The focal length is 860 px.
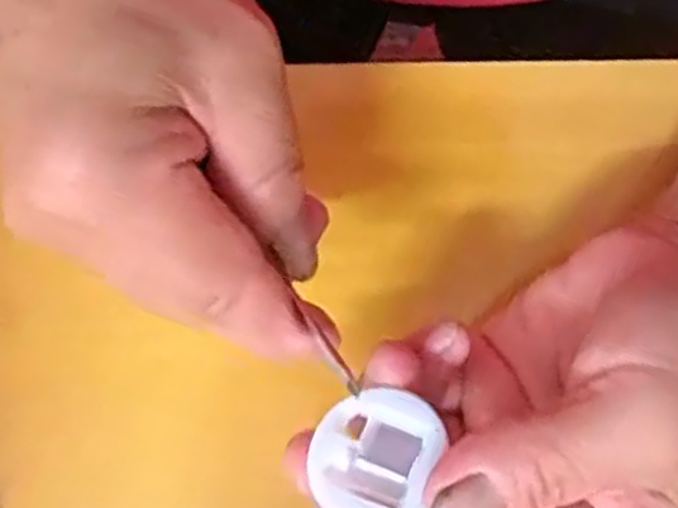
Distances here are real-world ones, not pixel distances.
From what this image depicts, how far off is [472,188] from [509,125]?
2.6 cm

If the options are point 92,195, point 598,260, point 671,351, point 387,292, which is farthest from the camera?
point 387,292

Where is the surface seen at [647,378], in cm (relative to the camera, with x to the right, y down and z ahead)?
(7.0, 2.8, 19.5)

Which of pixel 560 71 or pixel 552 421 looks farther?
pixel 560 71

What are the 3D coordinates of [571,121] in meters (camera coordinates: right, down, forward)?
(0.080, -0.046, 0.290)

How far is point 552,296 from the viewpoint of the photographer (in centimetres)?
24.2

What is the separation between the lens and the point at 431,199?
29.0 cm

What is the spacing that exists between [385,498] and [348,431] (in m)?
0.018

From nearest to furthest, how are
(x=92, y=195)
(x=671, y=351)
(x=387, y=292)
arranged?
(x=92, y=195) → (x=671, y=351) → (x=387, y=292)

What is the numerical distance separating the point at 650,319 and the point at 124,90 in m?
0.130

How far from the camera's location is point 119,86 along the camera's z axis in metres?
0.176

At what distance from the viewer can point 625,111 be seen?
287 millimetres

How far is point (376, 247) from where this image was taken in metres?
0.285

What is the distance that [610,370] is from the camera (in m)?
0.200

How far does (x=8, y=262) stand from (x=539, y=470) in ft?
0.617

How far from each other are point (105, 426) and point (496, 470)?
0.494ft

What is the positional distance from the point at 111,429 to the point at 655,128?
0.207 meters

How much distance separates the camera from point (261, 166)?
199 millimetres

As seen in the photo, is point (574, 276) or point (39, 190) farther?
point (574, 276)

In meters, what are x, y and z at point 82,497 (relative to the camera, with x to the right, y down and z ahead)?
(-0.081, 0.076, 0.293)

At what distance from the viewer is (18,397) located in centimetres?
29.4

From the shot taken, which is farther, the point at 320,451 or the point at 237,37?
the point at 320,451

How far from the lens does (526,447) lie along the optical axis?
19.6cm
